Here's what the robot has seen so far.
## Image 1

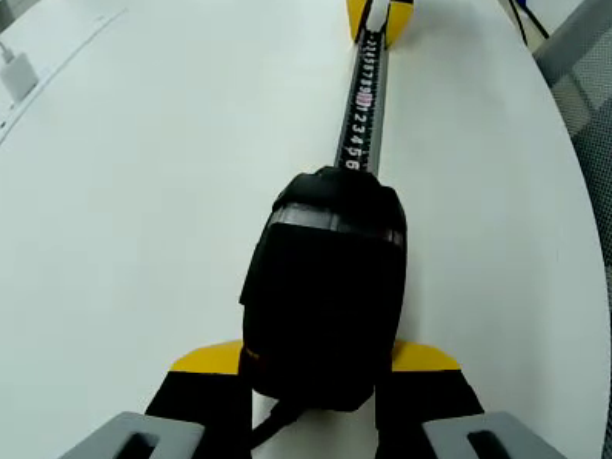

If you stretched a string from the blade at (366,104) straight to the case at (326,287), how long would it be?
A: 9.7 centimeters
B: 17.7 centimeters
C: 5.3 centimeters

B: 17.7 centimeters

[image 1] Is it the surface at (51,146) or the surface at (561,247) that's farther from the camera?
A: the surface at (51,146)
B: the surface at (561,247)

A: the surface at (51,146)

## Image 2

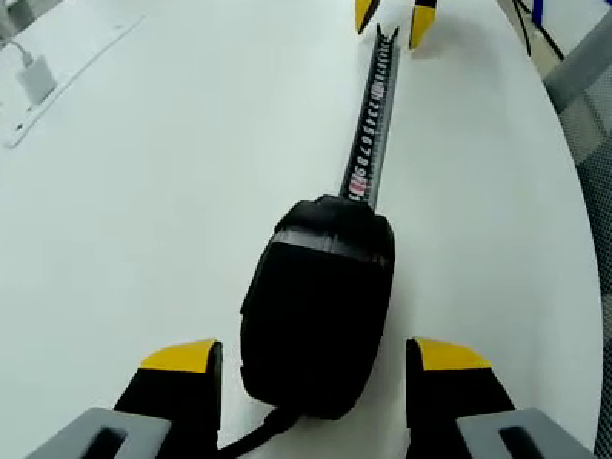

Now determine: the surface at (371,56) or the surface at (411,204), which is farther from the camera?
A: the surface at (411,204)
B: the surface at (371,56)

B: the surface at (371,56)

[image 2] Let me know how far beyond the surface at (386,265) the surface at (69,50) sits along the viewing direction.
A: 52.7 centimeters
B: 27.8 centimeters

B: 27.8 centimeters

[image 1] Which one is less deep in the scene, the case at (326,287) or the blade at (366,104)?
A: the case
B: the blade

A: the case

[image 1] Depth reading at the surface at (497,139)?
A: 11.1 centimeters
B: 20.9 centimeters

B: 20.9 centimeters

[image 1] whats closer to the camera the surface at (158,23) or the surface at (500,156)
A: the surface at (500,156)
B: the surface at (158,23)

A: the surface at (500,156)

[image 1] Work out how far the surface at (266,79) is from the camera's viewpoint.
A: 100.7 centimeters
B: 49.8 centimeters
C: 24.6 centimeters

C: 24.6 centimeters

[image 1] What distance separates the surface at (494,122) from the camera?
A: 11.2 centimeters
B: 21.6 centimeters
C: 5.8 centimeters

B: 21.6 centimeters

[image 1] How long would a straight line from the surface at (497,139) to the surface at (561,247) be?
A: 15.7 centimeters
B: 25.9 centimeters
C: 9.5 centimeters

C: 9.5 centimeters

